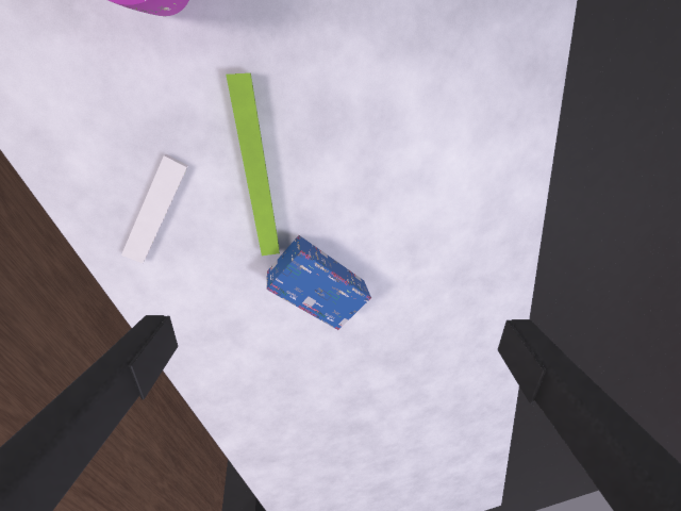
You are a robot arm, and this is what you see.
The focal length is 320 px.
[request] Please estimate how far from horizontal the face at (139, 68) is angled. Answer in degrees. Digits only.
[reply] 0
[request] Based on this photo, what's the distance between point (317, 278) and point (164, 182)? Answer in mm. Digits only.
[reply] 198
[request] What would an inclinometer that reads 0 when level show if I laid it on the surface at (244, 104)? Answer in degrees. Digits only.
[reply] 0
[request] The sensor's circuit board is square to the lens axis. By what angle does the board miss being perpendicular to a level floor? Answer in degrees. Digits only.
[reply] 59
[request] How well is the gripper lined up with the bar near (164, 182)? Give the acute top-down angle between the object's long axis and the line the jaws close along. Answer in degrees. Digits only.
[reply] 57
